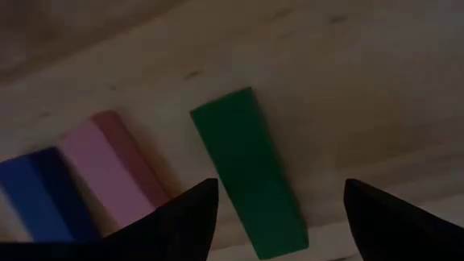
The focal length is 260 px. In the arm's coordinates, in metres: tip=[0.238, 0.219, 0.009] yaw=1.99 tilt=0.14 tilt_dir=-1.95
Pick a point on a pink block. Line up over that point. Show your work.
Pink block: at (119, 173)
Spot straight below the gripper: (283, 190)
Error right in the picture ≈ -0.078 m
Error up in the picture ≈ 0.003 m
Picture right, in the arm's axes = (cos(yaw), sin(yaw)) = (cos(1.99), sin(1.99)) = (-0.407, 0.913)
Picture up, in the arm's axes = (-sin(yaw), cos(yaw)) = (-0.913, -0.407)
Move = error right × picture right + error up × picture up = -0.078 × (-0.407, 0.913) + 0.003 × (-0.913, -0.407) = (0.029, -0.072) m
New position = tip + move = (0.238, 0.219) + (0.029, -0.072) = (0.267, 0.147) m
Distance to move = √(0.029² + (-0.072)²) = 0.078 m
Lined up to begin with (within 0.02 m)? 0.078 ≥ 0.02, so no
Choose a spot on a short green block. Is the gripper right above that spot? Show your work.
Short green block: at (248, 173)
Spot straight below the gripper: (283, 190)
Error right in the picture ≈ -0.015 m
Error up in the picture ≈ 0.007 m
Picture right, in the arm's axes = (cos(yaw), sin(yaw)) = (cos(1.99), sin(1.99)) = (-0.407, 0.913)
Picture up, in the arm's axes = (-sin(yaw), cos(yaw)) = (-0.913, -0.407)
Move = error right × picture right + error up × picture up = -0.015 × (-0.407, 0.913) + 0.007 × (-0.913, -0.407) = (0.000, -0.017) m
New position = tip + move = (0.238, 0.219) + (0.000, -0.017) = (0.238, 0.202) m
Distance to move = √(0.000² + (-0.017)²) = 0.017 m
Lined up (within 0.02 m)? 0.017 < 0.02, so yes
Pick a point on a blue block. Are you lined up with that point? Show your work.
Blue block: at (32, 193)
Spot straight below the gripper: (283, 190)
Error right in the picture ≈ -0.123 m
Error up in the picture ≈ -0.009 m
Picture right, in the arm's axes = (cos(yaw), sin(yaw)) = (cos(1.99), sin(1.99)) = (-0.407, 0.913)
Picture up, in the arm's axes = (-sin(yaw), cos(yaw)) = (-0.913, -0.407)
Move = error right × picture right + error up × picture up = -0.123 × (-0.407, 0.913) + (-0.009) × (-0.913, -0.407) = (0.058, -0.109) m
New position = tip + move = (0.238, 0.219) + (0.058, -0.109) = (0.296, 0.110) m
Distance to move = √(0.058² + (-0.109)²) = 0.123 m
Lined up (within 0.02 m)? 0.123 ≥ 0.02, so no
